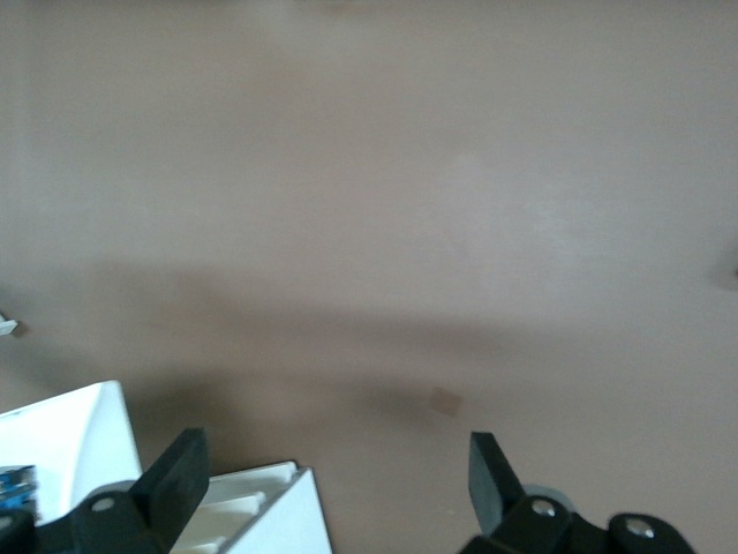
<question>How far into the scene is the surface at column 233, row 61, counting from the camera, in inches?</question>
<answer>20.2 in.</answer>
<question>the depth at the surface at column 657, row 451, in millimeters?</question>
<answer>413 mm.</answer>
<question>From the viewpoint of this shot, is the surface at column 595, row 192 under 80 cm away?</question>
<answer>Yes.</answer>
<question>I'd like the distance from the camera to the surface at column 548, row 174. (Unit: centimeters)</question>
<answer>43.2 cm.</answer>
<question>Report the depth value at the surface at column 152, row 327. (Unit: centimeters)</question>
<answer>54.7 cm.</answer>
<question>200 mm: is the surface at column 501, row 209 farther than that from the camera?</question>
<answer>Yes.</answer>
